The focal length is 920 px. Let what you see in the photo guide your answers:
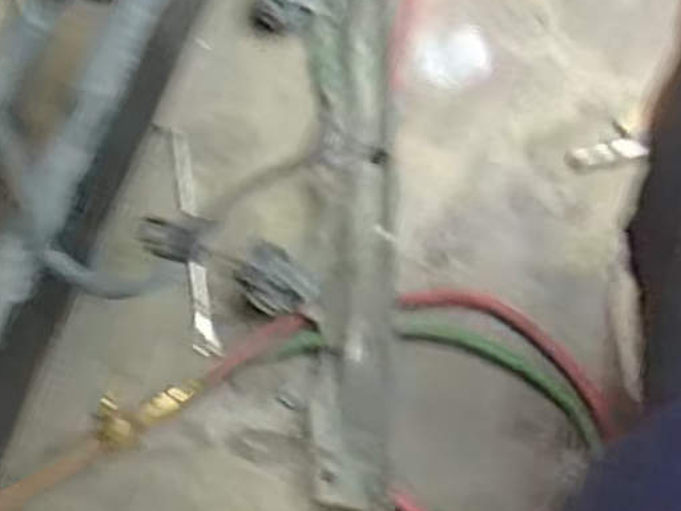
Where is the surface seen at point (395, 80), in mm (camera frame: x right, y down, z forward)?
(55, -183, 973)

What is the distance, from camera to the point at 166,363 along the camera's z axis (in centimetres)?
85.5

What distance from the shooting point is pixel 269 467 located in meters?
0.848

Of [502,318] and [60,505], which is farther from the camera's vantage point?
[502,318]

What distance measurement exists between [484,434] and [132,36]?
498 millimetres

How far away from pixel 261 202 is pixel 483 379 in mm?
263

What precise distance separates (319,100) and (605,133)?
0.295 metres

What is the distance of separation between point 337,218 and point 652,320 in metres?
0.376

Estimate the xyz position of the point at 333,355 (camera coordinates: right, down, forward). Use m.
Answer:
(-0.009, 0.090, 0.837)

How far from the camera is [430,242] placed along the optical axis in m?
0.918

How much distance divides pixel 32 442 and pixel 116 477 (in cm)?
8.5

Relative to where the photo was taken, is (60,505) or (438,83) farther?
(438,83)

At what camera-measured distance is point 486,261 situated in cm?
93.1

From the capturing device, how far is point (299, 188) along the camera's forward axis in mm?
857

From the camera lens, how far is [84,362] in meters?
0.830

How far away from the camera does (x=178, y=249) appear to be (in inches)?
22.57

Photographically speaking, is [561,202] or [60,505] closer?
[60,505]

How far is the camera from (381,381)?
838mm

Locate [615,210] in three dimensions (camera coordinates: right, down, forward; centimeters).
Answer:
(27.0, -4.6, 97.0)

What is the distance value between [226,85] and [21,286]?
0.548 m

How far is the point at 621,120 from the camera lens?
3.323 feet
